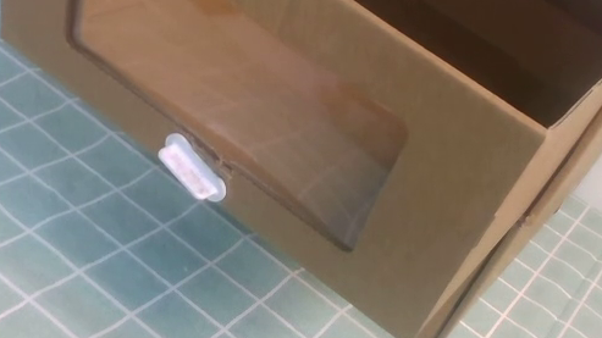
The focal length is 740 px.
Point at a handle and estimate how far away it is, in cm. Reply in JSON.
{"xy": [192, 172], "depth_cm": 34.9}
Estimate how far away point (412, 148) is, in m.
0.290
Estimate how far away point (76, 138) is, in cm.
58.5
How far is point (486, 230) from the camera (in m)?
0.293
